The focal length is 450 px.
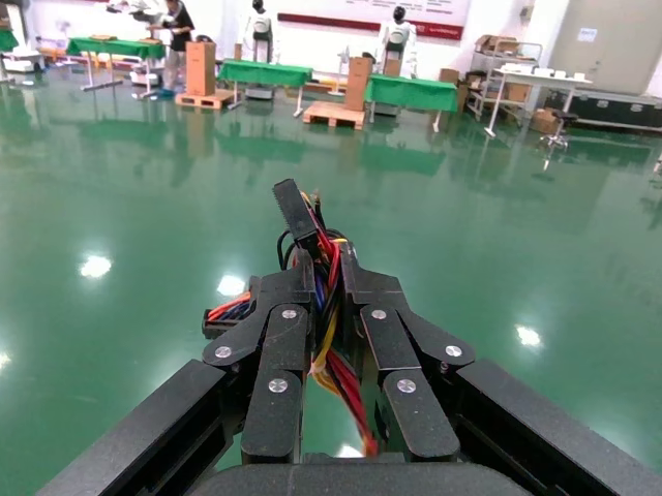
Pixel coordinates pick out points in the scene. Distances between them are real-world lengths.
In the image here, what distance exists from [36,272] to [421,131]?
568.8cm

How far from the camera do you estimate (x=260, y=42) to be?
23.848 feet

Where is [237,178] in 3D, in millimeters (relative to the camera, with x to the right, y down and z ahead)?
(-831, -616, 3937)

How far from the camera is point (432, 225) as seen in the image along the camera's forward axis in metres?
3.69

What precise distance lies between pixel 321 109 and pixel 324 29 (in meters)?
2.96

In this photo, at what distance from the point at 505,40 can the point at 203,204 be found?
23.424 ft

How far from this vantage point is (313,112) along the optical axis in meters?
6.38

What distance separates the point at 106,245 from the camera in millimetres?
2560

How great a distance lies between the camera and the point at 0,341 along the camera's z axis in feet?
5.74

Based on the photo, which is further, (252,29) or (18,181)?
(252,29)

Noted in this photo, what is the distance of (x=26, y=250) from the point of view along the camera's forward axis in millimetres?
2380

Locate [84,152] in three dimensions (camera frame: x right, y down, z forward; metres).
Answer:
(-2.278, -0.885, 3.986)

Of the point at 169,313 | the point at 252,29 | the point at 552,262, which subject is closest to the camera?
the point at 169,313

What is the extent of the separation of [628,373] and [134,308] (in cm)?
248.4

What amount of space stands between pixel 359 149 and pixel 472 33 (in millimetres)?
4843

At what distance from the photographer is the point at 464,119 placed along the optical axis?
327.97 inches

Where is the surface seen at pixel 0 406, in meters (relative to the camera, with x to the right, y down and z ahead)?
(-1.169, 0.563, 1.488)

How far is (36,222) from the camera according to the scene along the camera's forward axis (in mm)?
2687

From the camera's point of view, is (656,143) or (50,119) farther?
(656,143)

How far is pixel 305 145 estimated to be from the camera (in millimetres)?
5179

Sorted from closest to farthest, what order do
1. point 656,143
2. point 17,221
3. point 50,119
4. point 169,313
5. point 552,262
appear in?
point 169,313 → point 17,221 → point 552,262 → point 50,119 → point 656,143

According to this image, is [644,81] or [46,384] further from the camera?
[644,81]

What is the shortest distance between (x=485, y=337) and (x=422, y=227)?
4.348 ft
